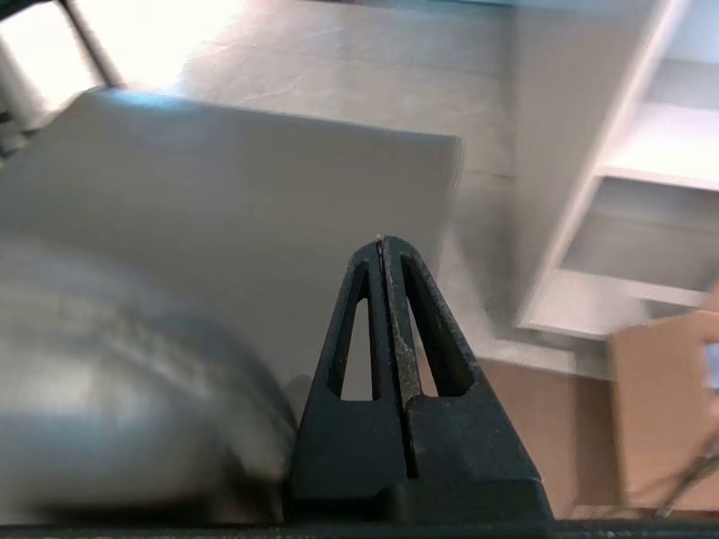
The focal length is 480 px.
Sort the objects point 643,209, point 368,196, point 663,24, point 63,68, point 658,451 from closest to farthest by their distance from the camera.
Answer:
point 368,196
point 663,24
point 658,451
point 643,209
point 63,68

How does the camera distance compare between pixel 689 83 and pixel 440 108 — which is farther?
pixel 440 108

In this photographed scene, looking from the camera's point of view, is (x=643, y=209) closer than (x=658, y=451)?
No

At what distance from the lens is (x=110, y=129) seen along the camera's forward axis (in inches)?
18.84

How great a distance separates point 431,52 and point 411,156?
1.640 meters

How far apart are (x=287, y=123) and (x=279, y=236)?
0.531 feet

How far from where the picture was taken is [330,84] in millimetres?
1795

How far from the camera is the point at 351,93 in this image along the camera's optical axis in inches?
69.27

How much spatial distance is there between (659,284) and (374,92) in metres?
1.167

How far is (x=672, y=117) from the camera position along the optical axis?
0.741 m

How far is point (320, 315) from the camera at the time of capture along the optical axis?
32.7 cm

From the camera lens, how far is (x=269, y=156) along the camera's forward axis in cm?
45.0

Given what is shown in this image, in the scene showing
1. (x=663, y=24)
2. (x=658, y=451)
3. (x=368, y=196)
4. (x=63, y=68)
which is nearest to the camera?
(x=368, y=196)

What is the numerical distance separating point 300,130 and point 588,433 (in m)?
0.762

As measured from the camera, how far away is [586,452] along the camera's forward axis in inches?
33.73

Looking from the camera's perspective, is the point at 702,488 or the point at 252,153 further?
the point at 702,488

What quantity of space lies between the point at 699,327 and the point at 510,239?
50.9 cm

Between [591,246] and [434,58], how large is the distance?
3.706 feet

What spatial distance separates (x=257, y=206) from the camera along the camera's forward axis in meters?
0.406

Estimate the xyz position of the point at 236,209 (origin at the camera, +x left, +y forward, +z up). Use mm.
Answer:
(104, 403, 51)

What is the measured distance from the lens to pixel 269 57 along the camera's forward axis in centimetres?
190.9

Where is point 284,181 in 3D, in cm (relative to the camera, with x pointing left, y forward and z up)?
(6.7, 42.8, 7.9)

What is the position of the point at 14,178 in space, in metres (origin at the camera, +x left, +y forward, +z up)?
(0.319, 0.430, 0.084)
